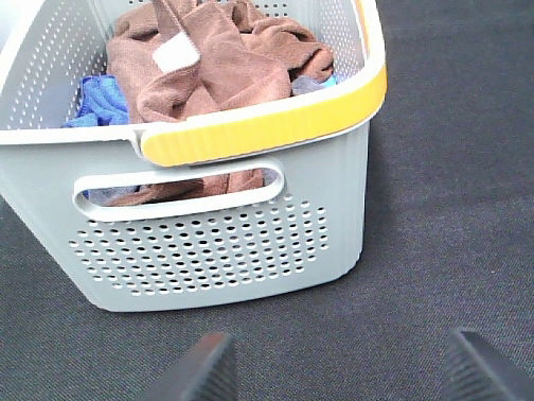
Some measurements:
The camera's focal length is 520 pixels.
(1) Along the line the hand is pointing, how far ahead of the fingertips does the blue cloth at (101,97) lie? Reply in plain English.
Solution: Estimated 0.392 meters.
(2) Along the line the hand is pointing, how far ahead of the fingertips does the grey perforated basket at (212,248) lie? Reply in plain English.
Solution: Estimated 0.233 meters.
(3) Along the line the hand is pointing, how far ahead of the fingertips does the small white tag at (174,50) lie? Reply in plain English.
Solution: Estimated 0.371 meters.
(4) The blue cloth at (101,97), left of the hand or right of it? Reply in plain English.
Solution: Looks like left.
